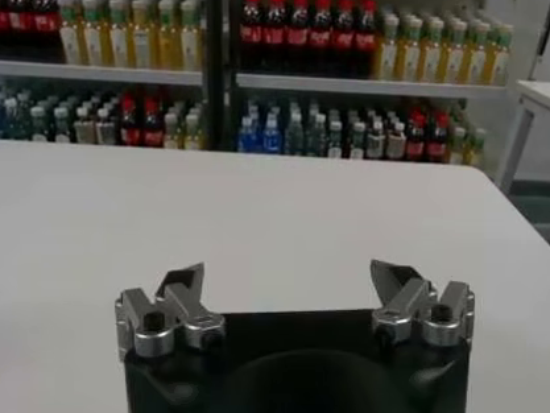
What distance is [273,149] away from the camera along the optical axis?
1487 mm

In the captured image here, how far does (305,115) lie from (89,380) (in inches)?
52.92

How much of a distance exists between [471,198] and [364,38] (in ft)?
3.027

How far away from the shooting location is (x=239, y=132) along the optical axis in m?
1.491

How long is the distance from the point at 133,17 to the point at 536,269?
1309mm

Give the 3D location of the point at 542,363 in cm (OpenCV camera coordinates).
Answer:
(21.7, 12.7, 34.0)

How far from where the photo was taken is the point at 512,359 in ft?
1.121

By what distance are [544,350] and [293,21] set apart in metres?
1.211

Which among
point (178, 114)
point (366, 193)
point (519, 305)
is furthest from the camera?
point (178, 114)

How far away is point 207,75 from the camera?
1.303 metres

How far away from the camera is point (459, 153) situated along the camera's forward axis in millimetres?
1492

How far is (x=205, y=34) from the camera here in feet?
4.112

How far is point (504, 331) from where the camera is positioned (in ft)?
1.211

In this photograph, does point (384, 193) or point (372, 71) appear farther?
point (372, 71)

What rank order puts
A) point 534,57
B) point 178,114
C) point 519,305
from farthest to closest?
point 178,114
point 534,57
point 519,305

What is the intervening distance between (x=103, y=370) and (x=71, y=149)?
0.424 meters

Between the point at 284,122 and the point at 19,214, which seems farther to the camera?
the point at 284,122

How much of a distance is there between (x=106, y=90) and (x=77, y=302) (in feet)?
4.725

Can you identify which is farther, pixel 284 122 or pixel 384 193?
pixel 284 122

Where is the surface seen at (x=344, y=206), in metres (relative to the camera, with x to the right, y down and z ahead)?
(0.088, 0.000, 0.546)

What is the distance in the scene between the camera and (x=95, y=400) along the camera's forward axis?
0.302 metres

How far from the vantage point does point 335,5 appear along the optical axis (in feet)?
4.464

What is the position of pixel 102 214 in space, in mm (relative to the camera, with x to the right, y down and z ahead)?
(-195, 9, 506)
